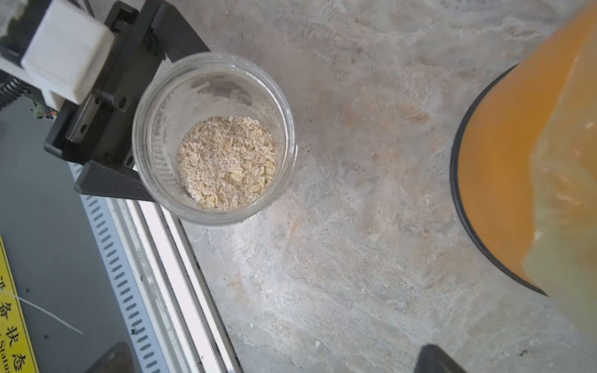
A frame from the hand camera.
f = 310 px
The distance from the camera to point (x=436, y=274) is 355mm.
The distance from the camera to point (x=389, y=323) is 362mm.
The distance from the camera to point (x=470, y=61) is 360mm.
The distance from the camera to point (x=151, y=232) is 430mm.
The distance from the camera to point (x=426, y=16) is 373mm.
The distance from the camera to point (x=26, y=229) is 475mm.
